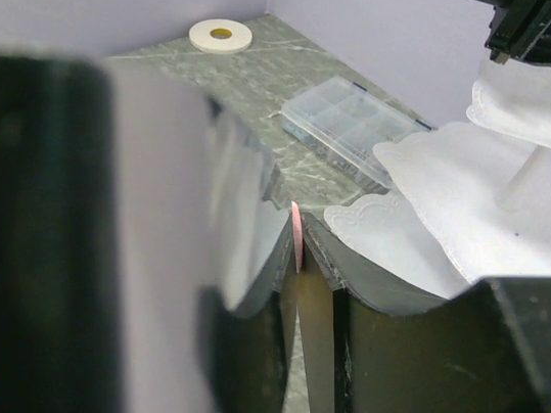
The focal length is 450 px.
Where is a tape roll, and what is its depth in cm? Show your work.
Position in the image: (219, 37)
Endpoints: (189, 36), (251, 36)
Apparent size = 251 - 189 = 62 px
Actual size ≈ 11.9 cm
Depth = focal length × actual size / apparent size = 450 × 11.9 / 62 = 86.4 cm
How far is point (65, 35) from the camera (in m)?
0.742
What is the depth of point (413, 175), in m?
0.429
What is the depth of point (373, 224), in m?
0.548
